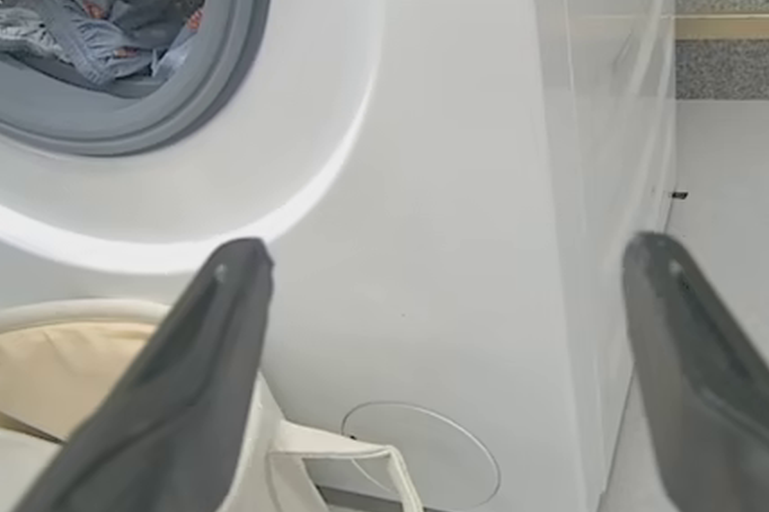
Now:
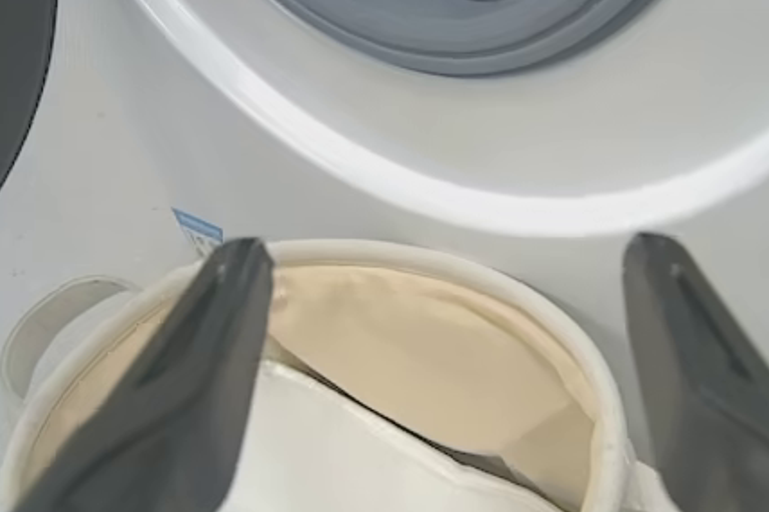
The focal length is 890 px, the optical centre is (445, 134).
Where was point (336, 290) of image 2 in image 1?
[38, 347]
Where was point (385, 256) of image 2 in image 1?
[72, 311]
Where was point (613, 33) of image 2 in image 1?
[215, 112]
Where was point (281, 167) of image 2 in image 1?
out of view
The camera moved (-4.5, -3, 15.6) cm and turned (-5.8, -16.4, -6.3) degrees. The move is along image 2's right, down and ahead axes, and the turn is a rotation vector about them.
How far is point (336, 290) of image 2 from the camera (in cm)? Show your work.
Same point in image 1: (38, 347)
Lens distortion: small
With the camera's turn undone = (38, 347) rotated by (5.8, 16.4, 6.3) degrees = (307, 212)
Disparity in y = 212 − 290 = -78 px
Pixels from centre = 212 − 134 = 78 px
Depth = (focal length × move down − pixels from centre × move ahead) ÷ disparity = (890 × (-3) − 78 × 15.6) ÷ (-78) = (-2670 − 1216.8) ÷ (-78) = -3886.8 ÷ (-78) = 49.8 cm
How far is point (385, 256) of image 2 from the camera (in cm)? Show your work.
Same point in image 1: (72, 311)
Lens distortion: small
With the camera's turn undone = (72, 311) rotated by (5.8, 16.4, 6.3) degrees = (338, 184)
Disparity in y = 184 − 256 = -72 px
Pixels from centre = 184 − 134 = 50 px
Depth = (focal length × move down − pixels from centre × move ahead) ÷ disparity = (890 × (-3) − 50 × 15.6) ÷ (-72) = (-2670 − 780) ÷ (-72) = -3450 ÷ (-72) = 47.9 cm
